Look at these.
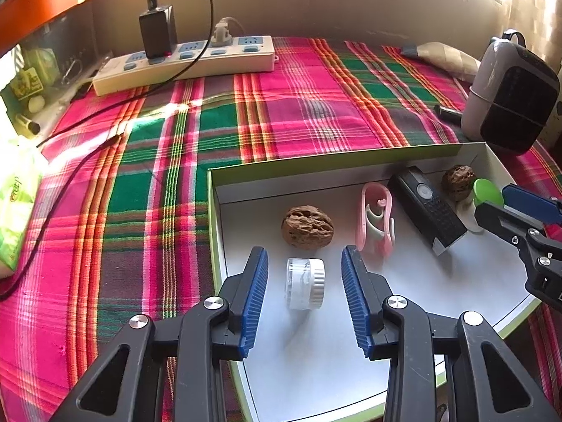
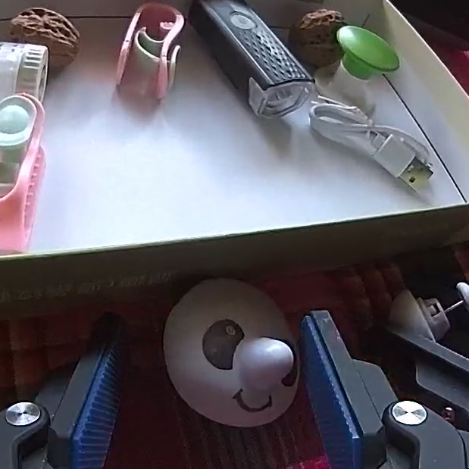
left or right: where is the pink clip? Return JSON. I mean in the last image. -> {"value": "left"}
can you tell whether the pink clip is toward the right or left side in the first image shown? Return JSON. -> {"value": "right"}
